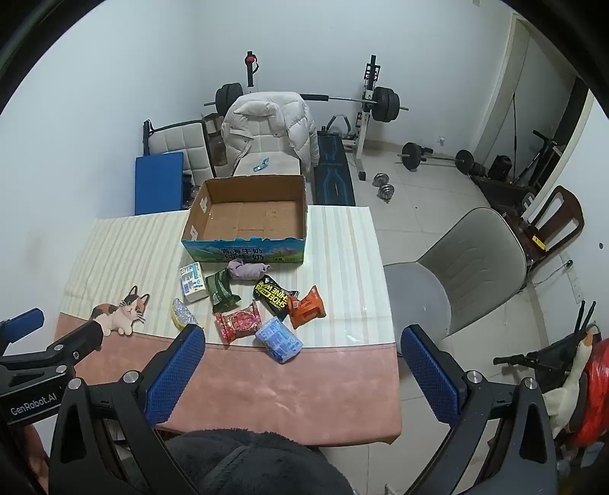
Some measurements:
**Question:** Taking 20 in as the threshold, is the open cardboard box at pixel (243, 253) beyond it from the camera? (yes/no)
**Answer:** Yes.

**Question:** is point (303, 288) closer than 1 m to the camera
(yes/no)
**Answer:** Yes.

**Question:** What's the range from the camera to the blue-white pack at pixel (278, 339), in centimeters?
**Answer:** The camera is 56.7 cm from the blue-white pack at pixel (278, 339).

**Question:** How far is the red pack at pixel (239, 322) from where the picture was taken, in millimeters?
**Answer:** Somewhere near 614 mm.

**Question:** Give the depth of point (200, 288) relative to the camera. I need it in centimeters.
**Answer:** Approximately 62.6 cm.

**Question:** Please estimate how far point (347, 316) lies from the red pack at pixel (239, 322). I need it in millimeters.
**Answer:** That's roughly 306 mm.

